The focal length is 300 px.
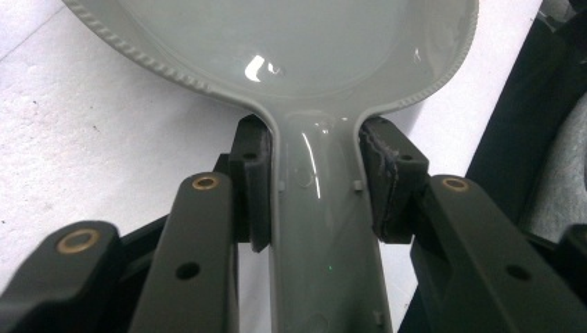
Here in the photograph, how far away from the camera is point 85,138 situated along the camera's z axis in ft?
0.387

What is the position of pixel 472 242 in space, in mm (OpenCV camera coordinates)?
(35, 15, 59)

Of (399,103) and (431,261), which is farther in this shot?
(399,103)

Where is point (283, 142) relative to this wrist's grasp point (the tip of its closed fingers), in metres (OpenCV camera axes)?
(-0.008, -0.003, -0.012)

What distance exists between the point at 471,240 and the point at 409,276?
93mm

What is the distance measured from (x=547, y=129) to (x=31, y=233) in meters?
0.365

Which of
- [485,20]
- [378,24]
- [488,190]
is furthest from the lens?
[488,190]

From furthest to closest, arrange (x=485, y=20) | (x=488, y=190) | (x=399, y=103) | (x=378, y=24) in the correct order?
(x=488, y=190) → (x=485, y=20) → (x=378, y=24) → (x=399, y=103)

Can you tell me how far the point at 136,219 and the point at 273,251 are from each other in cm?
6.5

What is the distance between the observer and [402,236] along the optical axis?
8.7 centimetres

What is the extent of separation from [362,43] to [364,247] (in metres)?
0.092

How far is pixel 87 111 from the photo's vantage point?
0.120m

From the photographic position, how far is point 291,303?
77 mm

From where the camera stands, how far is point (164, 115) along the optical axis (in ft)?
0.416

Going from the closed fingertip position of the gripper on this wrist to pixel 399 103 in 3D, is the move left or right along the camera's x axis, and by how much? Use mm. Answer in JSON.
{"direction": "right", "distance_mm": 33}

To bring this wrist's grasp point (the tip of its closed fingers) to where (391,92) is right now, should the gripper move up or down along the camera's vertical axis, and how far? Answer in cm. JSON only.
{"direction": "up", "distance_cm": 2.3}

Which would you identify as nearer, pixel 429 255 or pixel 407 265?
pixel 429 255

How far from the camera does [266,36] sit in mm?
126

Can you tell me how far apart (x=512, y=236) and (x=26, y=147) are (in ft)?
0.510

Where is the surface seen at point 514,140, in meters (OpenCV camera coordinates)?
(0.190, -0.022, 0.257)

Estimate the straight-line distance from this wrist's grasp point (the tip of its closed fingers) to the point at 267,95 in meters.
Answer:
0.027

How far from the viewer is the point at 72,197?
0.371 ft

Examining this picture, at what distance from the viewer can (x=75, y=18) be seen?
4.93 inches

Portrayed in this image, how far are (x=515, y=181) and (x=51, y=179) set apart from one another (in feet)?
1.004

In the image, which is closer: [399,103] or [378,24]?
[399,103]

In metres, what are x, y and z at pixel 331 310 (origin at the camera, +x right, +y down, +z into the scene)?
(0.010, 0.036, 0.076)

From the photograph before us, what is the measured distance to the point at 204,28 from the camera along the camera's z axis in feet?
0.386
